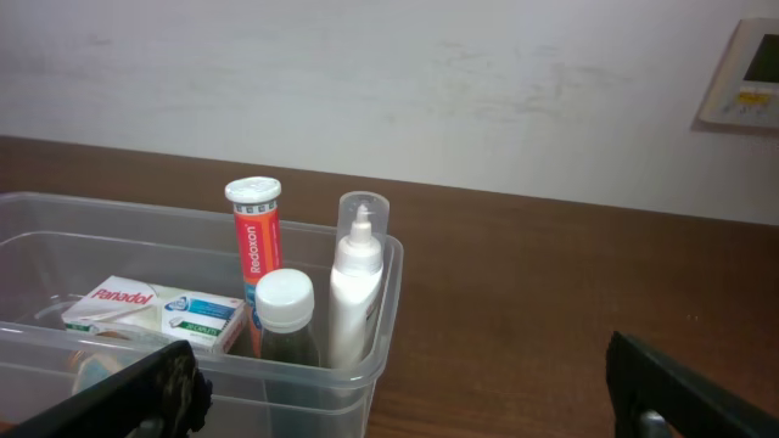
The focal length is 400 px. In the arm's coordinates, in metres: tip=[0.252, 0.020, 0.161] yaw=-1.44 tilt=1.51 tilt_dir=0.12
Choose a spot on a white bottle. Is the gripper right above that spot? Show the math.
White bottle: pixel (358, 267)
Going straight down, the gripper lands: below the image
Offset right in the image ≈ -0.012 m
Offset up in the image ≈ 0.129 m
Image right, in the arm's axes = (cos(yaw), sin(yaw)) = (cos(-1.44), sin(-1.44)) = (0.130, -0.991)
Image up, in the arm's axes = (-sin(yaw), cos(yaw)) = (0.991, 0.130)
Move = offset right · image right + offset up · image up = -0.012 · (0.130, -0.991) + 0.129 · (0.991, 0.130) = (0.126, 0.029) m
Target = tip + move = (0.252, 0.020) + (0.126, 0.029) = (0.378, 0.049) m
Length of the move = √(0.126² + 0.029²) = 0.129 m
Lined up (within 0.02 m)? 0.129 ≥ 0.02, so no
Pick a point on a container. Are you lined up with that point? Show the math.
Container: pixel (77, 241)
Going straight down, the gripper lands: below the image
Offset right in the image ≈ -0.250 m
Offset up in the image ≈ 0.208 m
Image right, in the arm's axes = (cos(yaw), sin(yaw)) = (cos(-1.44), sin(-1.44)) = (0.130, -0.991)
Image up, in the arm's axes = (-sin(yaw), cos(yaw)) = (0.991, 0.130)
Move = offset right · image right + offset up · image up = -0.250 · (0.130, -0.991) + 0.208 · (0.991, 0.130) = (0.174, 0.275) m
Target = tip + move = (0.252, 0.020) + (0.174, 0.275) = (0.426, 0.295) m
Length of the move = √(0.174² + 0.275²) = 0.325 m
Lined up (within 0.02 m)? 0.325 ≥ 0.02, so no
